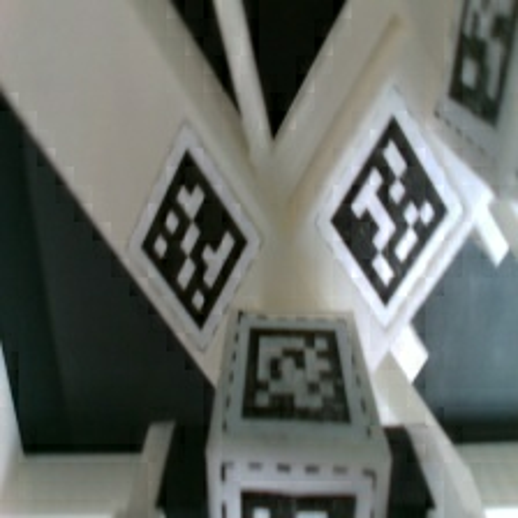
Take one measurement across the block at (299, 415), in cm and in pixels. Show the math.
True size ≈ 2.8 cm
Endpoints: (213, 415), (375, 415)
Size in pixels = 375 − 213 = 162 px
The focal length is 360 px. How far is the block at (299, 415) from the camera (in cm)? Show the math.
Distance = focal length × true size / size in pixels = 360 × 2.8 / 162 = 6.2 cm
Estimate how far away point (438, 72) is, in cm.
8.5
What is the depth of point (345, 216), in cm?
9.5
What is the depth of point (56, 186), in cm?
19.8
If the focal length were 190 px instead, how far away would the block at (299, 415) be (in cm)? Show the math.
Distance = focal length × true size / size in pixels = 190 × 2.8 / 162 = 3.3 cm
